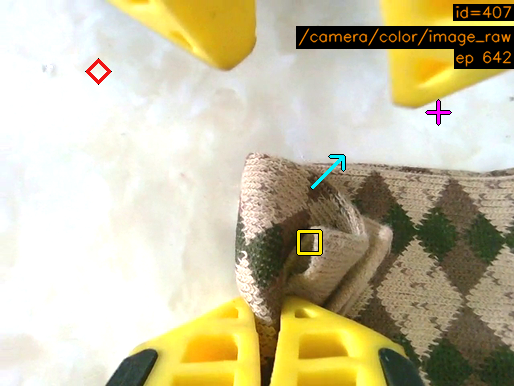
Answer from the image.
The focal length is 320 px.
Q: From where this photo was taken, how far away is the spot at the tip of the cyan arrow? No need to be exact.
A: Around 12cm
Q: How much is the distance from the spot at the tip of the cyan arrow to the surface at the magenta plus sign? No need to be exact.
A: Around 4cm
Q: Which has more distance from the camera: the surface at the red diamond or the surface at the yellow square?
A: The surface at the red diamond
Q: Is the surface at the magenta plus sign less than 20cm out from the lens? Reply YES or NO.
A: YES
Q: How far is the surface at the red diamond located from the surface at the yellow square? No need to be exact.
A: Around 10cm
